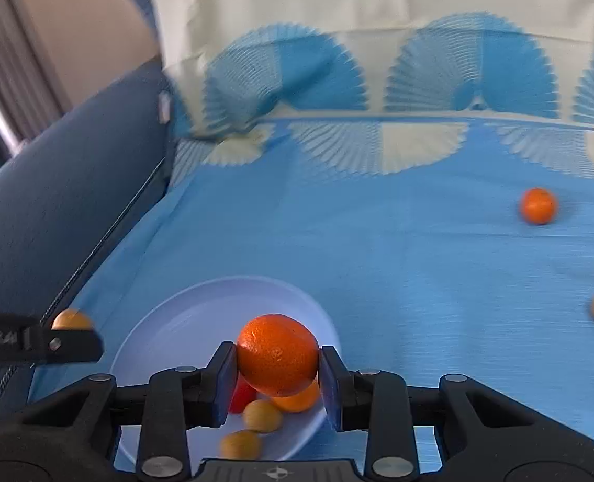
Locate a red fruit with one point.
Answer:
(242, 397)

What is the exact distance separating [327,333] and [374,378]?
20.1 cm

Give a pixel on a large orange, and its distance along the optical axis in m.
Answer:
[278,352], 0.124 m

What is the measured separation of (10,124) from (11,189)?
0.441m

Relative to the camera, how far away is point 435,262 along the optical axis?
0.351m

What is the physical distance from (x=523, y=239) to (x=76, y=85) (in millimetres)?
1038

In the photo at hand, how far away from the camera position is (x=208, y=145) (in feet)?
1.980

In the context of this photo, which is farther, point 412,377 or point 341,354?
point 341,354

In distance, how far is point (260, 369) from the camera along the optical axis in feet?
0.406

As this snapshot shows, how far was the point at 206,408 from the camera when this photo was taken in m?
0.090

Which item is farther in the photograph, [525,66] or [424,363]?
[525,66]

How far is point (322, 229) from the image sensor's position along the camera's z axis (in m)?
0.418

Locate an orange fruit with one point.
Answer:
(298,402)

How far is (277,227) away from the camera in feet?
1.431

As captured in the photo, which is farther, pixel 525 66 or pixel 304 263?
pixel 525 66

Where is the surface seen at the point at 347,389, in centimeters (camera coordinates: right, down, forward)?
(1.3, 3.8, 9.6)

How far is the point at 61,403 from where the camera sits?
0.072 meters

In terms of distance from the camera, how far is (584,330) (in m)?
0.254

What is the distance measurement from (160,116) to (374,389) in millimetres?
589

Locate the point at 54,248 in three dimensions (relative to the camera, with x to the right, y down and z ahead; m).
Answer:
(-0.271, 0.005, 0.379)
